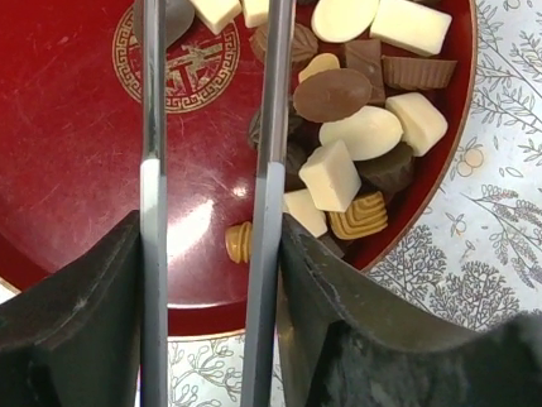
Best lateral move for the gripper to line up with the red plate at (17, 66): left.
The photo shows the red plate at (17, 66), relative to the cream-white chocolate at (217, 6), on the left.
